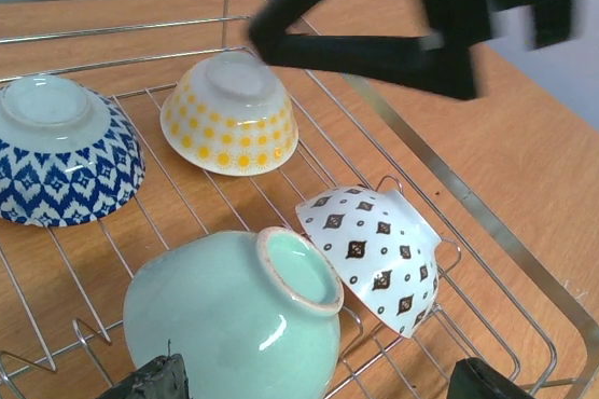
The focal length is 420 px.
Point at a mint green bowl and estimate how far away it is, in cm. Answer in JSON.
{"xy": [247, 303], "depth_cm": 18.2}
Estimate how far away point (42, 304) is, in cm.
27.4
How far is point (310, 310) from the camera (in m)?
0.187
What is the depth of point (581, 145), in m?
0.621
